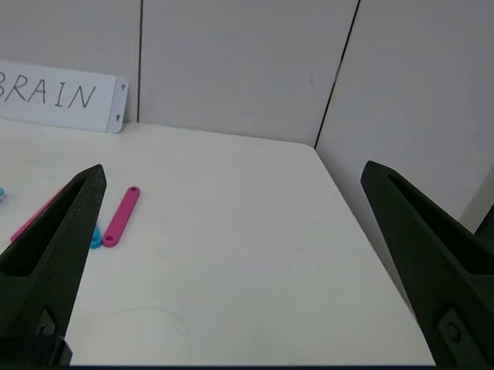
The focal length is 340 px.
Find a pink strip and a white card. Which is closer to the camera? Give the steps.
Pink strip: pixel (121, 217), depth ≈ 43.1 cm
White card: pixel (50, 96), depth ≈ 67.0 cm
Depths: 43.1 < 67.0
Answer: pink strip
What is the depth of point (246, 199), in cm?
52.2
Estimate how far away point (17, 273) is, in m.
0.08
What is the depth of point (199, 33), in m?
0.64
